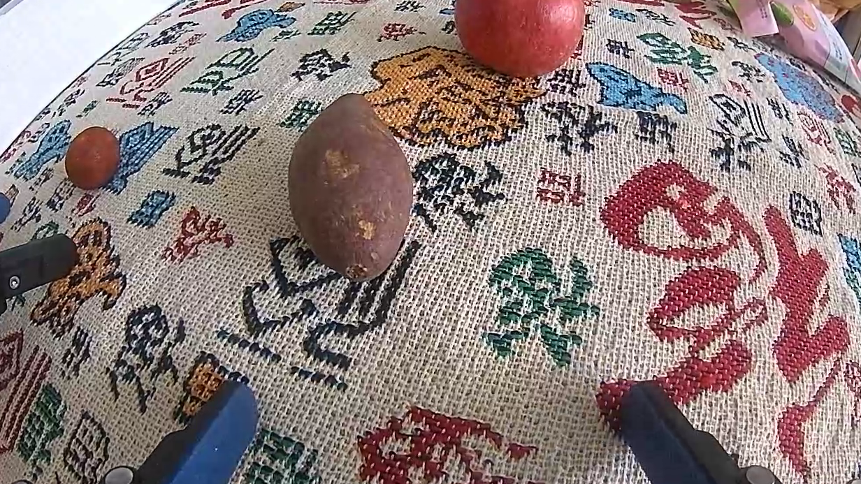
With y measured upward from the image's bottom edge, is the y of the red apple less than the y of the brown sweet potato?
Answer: no
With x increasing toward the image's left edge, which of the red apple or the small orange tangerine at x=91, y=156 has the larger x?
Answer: the small orange tangerine
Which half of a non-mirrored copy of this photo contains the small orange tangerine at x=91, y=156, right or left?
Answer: left
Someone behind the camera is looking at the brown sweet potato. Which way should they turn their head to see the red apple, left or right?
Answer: right
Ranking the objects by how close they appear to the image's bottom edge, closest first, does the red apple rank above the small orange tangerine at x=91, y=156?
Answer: no
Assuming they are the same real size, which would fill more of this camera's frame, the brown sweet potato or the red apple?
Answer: the brown sweet potato
